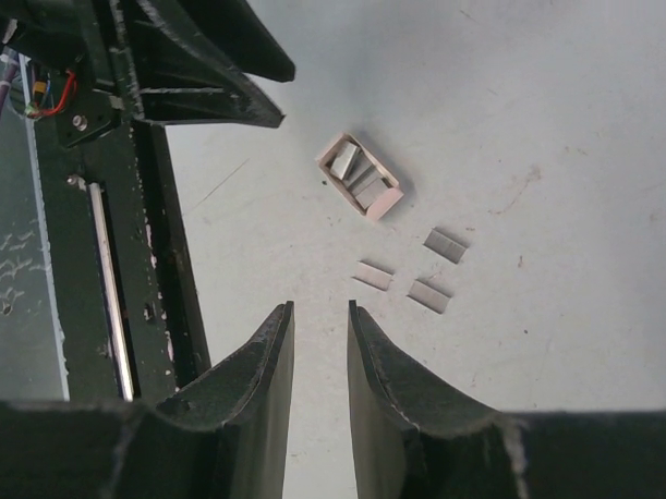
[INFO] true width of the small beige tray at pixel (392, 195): 35 millimetres.
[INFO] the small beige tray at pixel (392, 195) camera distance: 313 millimetres.
